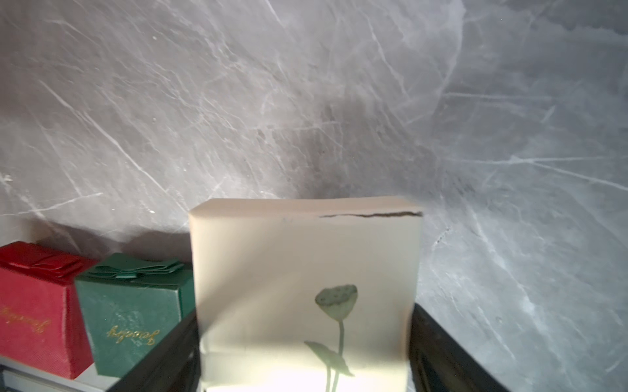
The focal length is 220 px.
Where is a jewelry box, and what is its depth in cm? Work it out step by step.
Location: (305, 271)
Endpoints: (195, 296), (415, 294)
Size in the image = √((415 − 195)² + (296 − 294)²) = 220 px
Physical size ≈ 8.3 cm
Depth = focal length × physical size / size in the image = 220 × 8.3 / 220 = 8.3 cm
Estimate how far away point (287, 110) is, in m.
0.156
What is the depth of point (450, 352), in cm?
6.8
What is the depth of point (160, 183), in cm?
17.8
